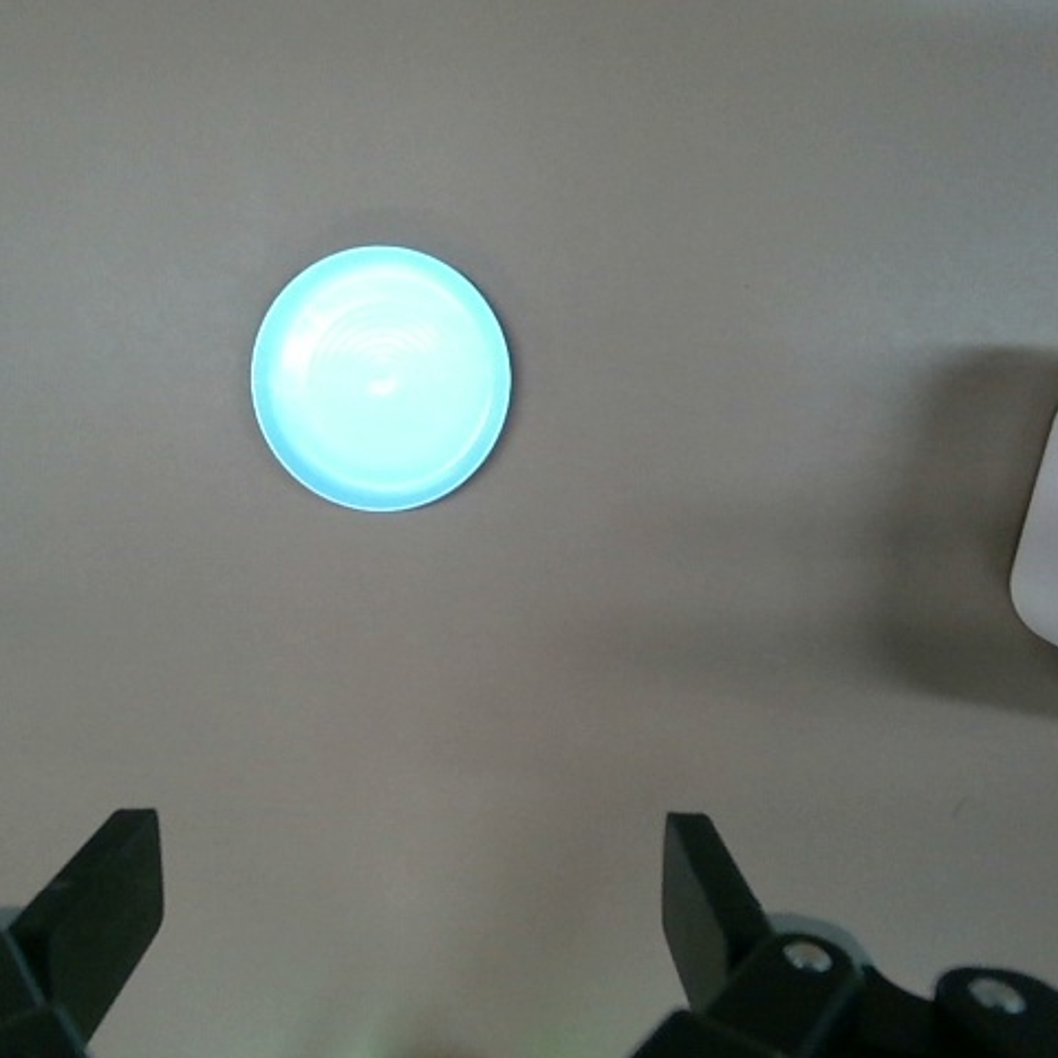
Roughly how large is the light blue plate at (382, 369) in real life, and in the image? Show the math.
True size ≈ 18.4 cm
Edge pixels: (381, 247), (381, 510)
Size in pixels = 510 - 247 = 263 px
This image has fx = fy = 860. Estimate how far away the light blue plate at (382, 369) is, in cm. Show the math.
Distance = focal length × true size / size in pixels = 860 × 18.4 / 263 = 60.2 cm
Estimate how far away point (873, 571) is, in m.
0.622
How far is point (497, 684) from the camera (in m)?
0.654
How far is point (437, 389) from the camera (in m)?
0.611
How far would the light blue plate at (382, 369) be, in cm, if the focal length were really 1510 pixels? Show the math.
Distance = focal length × true size / size in pixels = 1510 × 18.4 / 263 = 105.6 cm
